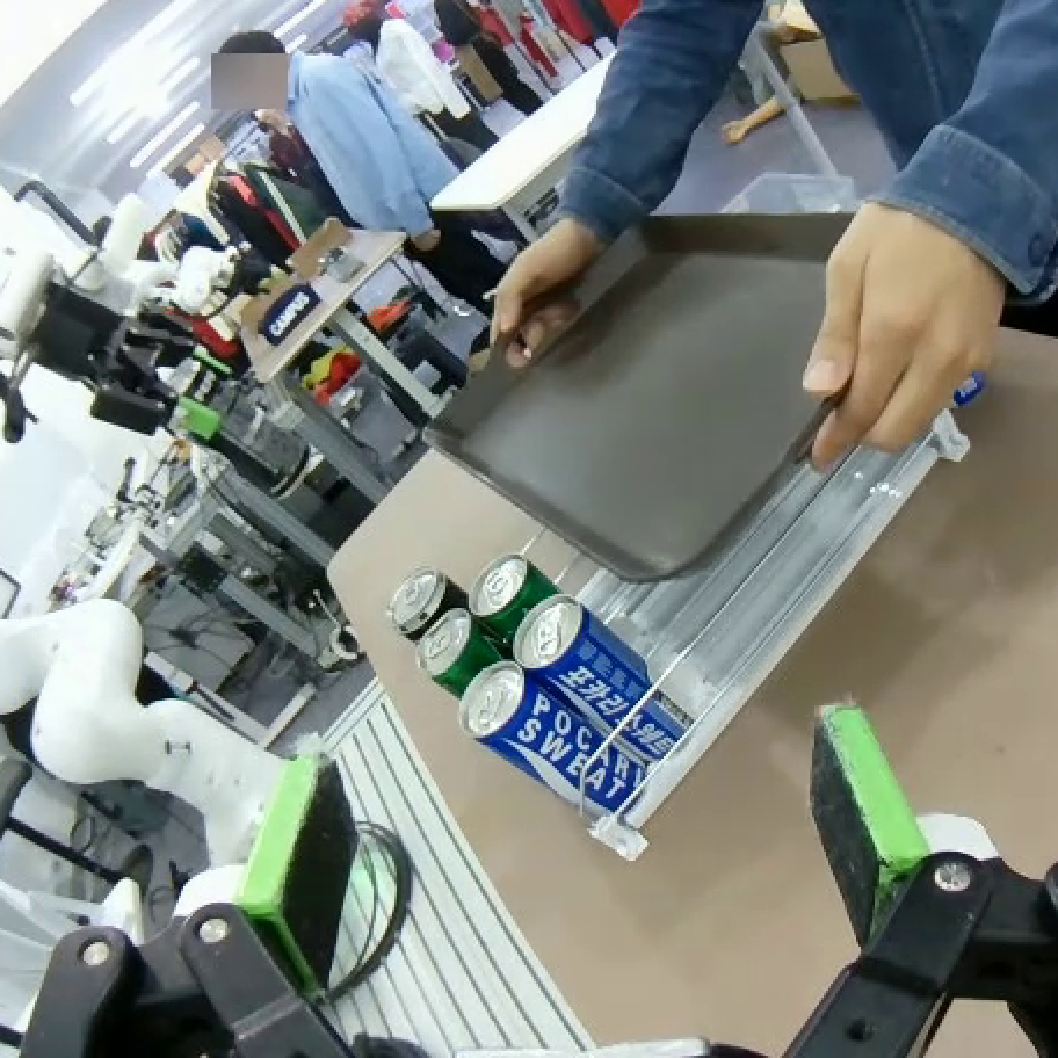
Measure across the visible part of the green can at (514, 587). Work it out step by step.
Actual span ≈ 5.1 cm
Edge pixels: (483, 624), (533, 567)
Span in the image = √((533 - 483)² + (624 - 567)²) = 76 px
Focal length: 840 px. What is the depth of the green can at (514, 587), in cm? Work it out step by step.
Depth = focal length · actual span / span in the image = 840 · 5.1 / 76 = 56.4 cm
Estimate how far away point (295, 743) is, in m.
2.721
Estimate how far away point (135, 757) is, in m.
0.805
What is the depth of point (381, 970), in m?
0.785
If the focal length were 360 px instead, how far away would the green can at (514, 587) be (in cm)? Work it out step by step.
Depth = focal length · actual span / span in the image = 360 · 5.1 / 76 = 24.2 cm
